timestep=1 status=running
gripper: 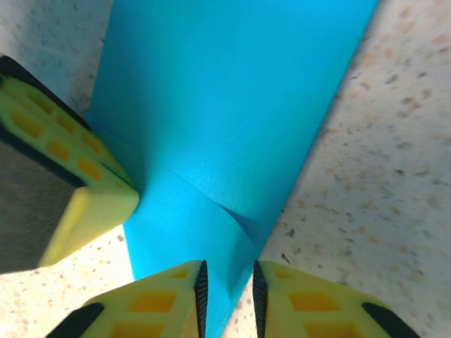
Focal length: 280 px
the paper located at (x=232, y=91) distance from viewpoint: 10.1 centimetres
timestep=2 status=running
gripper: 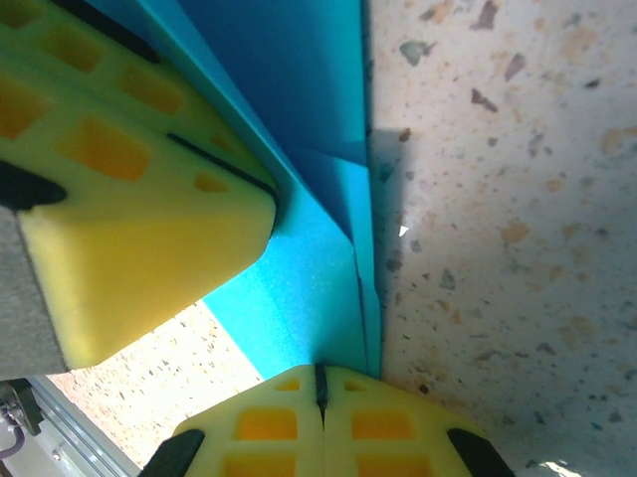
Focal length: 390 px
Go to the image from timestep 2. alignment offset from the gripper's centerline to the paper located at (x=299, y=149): left: 0.5 centimetres / up: 5.6 centimetres
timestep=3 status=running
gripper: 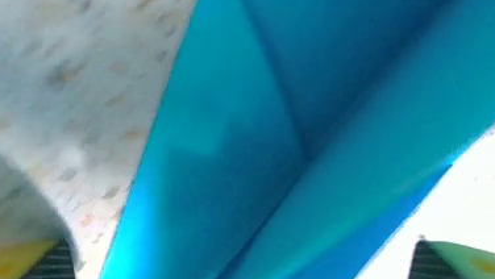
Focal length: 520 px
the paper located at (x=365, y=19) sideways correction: right: 2.1 centimetres
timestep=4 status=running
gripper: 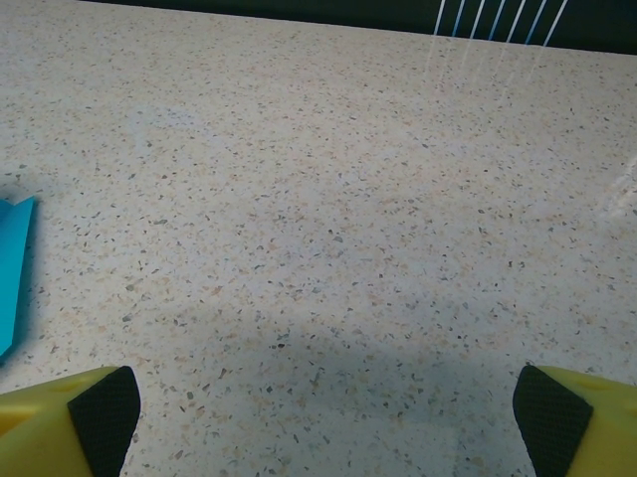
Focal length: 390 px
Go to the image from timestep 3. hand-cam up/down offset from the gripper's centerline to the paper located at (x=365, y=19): up: 4.2 centimetres
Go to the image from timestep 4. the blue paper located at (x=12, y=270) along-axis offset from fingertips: 10.0 centimetres
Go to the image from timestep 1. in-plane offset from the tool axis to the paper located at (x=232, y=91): right: 0.1 centimetres / up: 5.4 centimetres
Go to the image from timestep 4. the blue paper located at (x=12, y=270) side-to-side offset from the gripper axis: left: 15.8 centimetres
